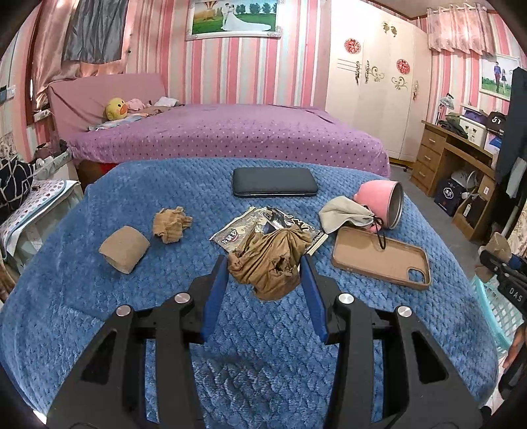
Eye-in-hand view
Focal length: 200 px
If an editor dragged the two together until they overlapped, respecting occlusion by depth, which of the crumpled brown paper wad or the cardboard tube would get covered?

the cardboard tube

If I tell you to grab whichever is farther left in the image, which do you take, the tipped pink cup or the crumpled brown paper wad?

the crumpled brown paper wad

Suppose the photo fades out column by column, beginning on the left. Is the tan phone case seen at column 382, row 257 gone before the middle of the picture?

no

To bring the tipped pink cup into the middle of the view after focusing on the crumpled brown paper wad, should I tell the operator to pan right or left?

right

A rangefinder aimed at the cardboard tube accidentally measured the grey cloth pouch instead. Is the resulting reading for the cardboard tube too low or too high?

too high

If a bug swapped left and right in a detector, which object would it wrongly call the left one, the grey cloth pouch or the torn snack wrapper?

the grey cloth pouch

